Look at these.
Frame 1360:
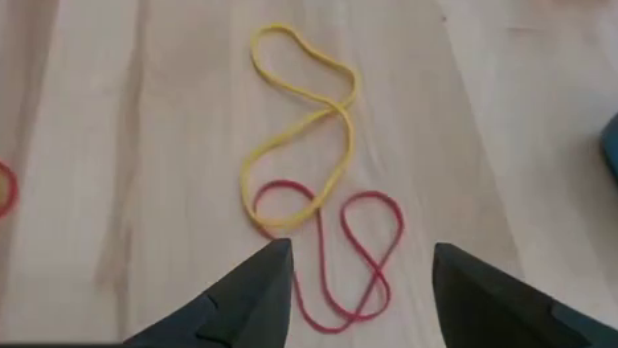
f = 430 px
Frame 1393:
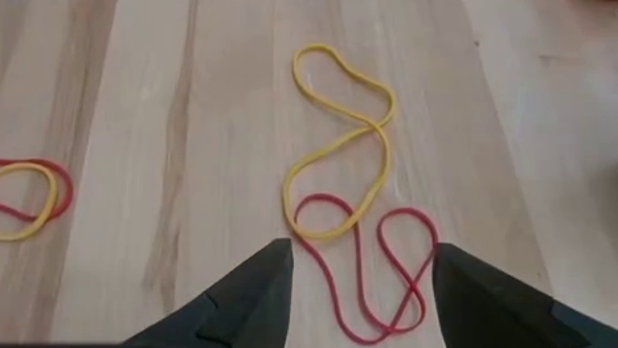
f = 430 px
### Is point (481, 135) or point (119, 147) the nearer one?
Point (119, 147) is closer.

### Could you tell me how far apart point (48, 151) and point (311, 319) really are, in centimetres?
Looks like 15.0 centimetres.

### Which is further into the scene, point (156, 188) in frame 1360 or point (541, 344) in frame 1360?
I think point (156, 188) in frame 1360.

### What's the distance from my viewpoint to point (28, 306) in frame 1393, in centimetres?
Around 18.0 centimetres.

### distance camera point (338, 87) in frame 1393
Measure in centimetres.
About 25.8 centimetres.

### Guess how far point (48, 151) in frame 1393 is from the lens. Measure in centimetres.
21.3 centimetres.

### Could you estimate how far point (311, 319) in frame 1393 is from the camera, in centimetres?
Around 19.1 centimetres.

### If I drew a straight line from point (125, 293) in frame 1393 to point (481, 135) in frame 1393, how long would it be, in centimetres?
It comes to 20.9 centimetres.

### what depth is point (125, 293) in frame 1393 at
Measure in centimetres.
18.7 centimetres, roughly.

